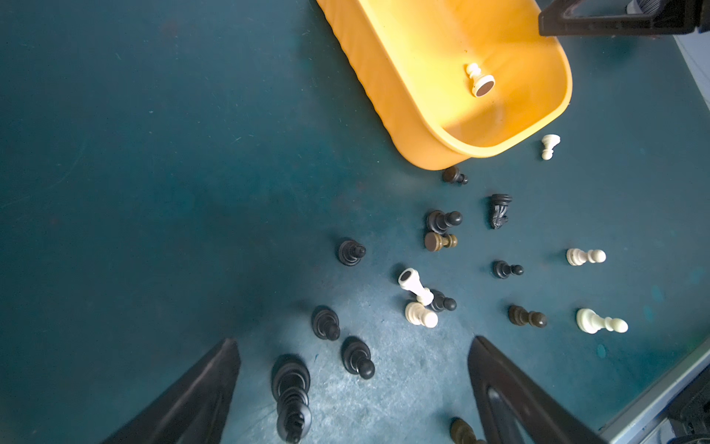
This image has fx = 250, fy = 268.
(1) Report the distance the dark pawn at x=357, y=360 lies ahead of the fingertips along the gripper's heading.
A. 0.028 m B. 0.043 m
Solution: B. 0.043 m
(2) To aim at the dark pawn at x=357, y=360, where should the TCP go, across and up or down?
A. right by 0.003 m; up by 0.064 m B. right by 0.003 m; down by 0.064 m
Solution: B. right by 0.003 m; down by 0.064 m
